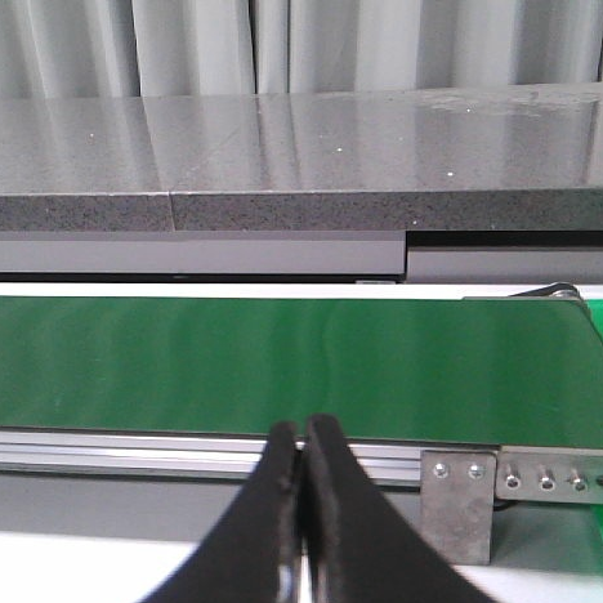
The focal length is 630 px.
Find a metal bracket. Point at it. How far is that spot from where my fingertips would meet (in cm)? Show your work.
Where the fingertips would meet: pixel (313, 468), depth ~ 11.7 cm
Metal bracket: pixel (458, 477), depth ~ 29.8 cm
Forward = object depth - fingertip depth = 29.8 - 11.7 = 18.1 cm
Right of the fingertips ~ 7.2 cm
Down from the fingertips ~ 5.4 cm
Total distance = sqrt(forward**2 + right**2 + down**2) = sqrt(18.1**2 + 7.2**2 + 5.4**2) = 20.2 cm
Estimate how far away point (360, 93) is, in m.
1.107
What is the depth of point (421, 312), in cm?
41.5
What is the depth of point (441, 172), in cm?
62.4
